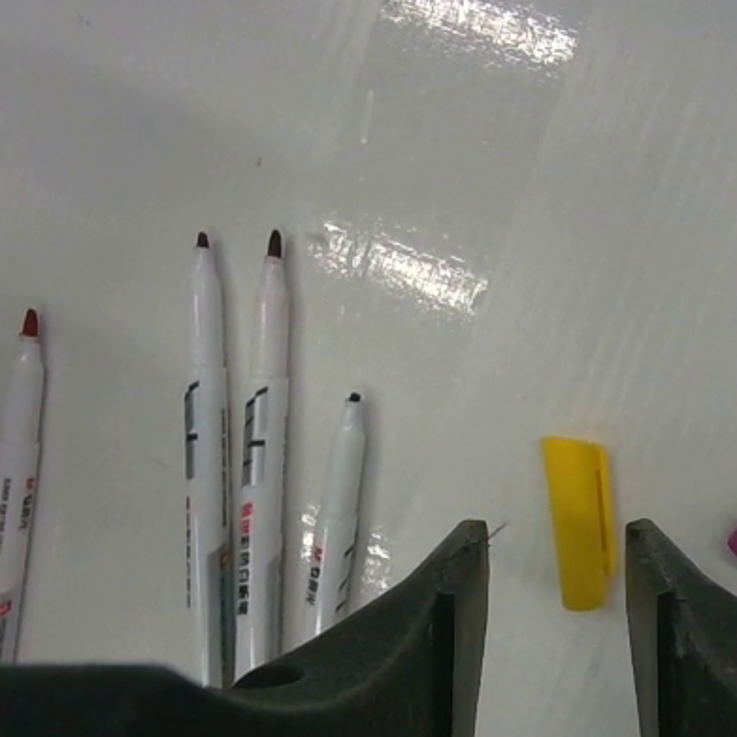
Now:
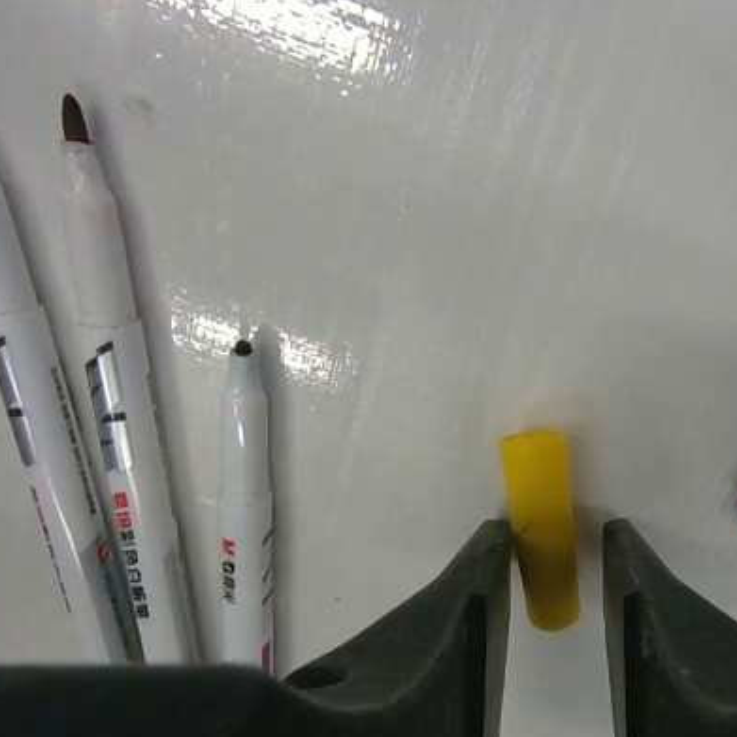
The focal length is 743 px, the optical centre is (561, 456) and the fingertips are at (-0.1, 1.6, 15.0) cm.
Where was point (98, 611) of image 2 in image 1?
[210, 608]
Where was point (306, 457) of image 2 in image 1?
[389, 487]
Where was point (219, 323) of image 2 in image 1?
[342, 382]
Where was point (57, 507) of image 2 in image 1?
[200, 516]
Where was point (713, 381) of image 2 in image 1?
[701, 439]
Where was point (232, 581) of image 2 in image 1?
[316, 585]
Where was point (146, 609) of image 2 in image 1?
[246, 606]
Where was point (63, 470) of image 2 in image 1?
[211, 486]
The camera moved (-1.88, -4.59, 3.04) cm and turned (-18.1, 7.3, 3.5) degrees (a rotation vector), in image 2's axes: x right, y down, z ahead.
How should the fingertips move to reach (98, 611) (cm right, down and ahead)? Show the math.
Match in image 1: (210, 608)
Lens distortion: small
With the camera's turn undone = (210, 608) rotated by (18.1, -7.3, -3.5) degrees = (98, 398)
Disparity in y = 398 - 611 = -213 px
Pixels from centre = 398 - 456 = -58 px
Depth = (focal length * move down - pixels from centre * move ahead) / disparity = (743 * (-4.59) - (-58) * 3.04) / (-213) = (-3410.37 - (-176.32)) / (-213) = -3234.05 / (-213) = 15.2 cm
Right of the camera = (x - centre x) * depth / focal length = (98 - 561) * 15.2 / 743 = -9.5 cm
Down from the camera = (y - centre y) * depth / focal length = (611 - 456) * 15.2 / 743 = 3.2 cm
From the fingertips = (right, down, depth) - fingertips = (-9.5, 3.2, 15.2) - (-0.1, 1.6, 15.0) = (-9.4, 1.6, 0.2) cm
Is that point where the fingertips would close? no
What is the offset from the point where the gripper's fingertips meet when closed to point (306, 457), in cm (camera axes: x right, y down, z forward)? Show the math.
Match in image 1: (389, 487)
Lens distortion: small
With the camera's turn undone = (389, 487) rotated by (18.1, -7.3, -3.5) degrees = (271, 258)
Disparity in y = 258 - 457 = -199 px
Pixels from centre = 258 - 456 = -198 px
Depth = (focal length * move down - pixels from centre * move ahead) / disparity = (743 * (-4.59) - (-198) * 3.04) / (-199) = (-3410.37 - (-601.92)) / (-199) = -2808.45 / (-199) = 14.1 cm
Right of the camera = (x - centre x) * depth / focal length = (306 - 561) * 14.1 / 743 = -4.8 cm
Down from the camera = (y - centre y) * depth / focal length = (457 - 456) * 14.1 / 743 = 0.0 cm
From the fingertips = (right, down, depth) - fingertips = (-4.8, 0.0, 14.1) - (-0.1, 1.6, 15.0) = (-4.7, -1.6, -0.9) cm
Is that point where the fingertips would close? maybe
